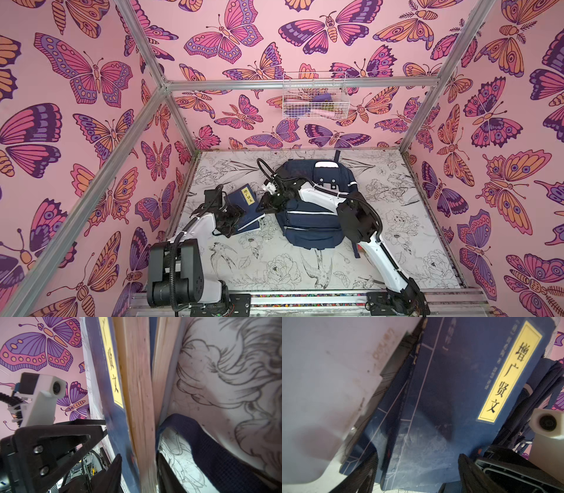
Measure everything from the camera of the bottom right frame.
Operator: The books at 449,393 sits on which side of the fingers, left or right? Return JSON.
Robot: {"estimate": "right"}
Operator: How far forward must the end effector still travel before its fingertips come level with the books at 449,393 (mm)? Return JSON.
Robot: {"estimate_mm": 12}
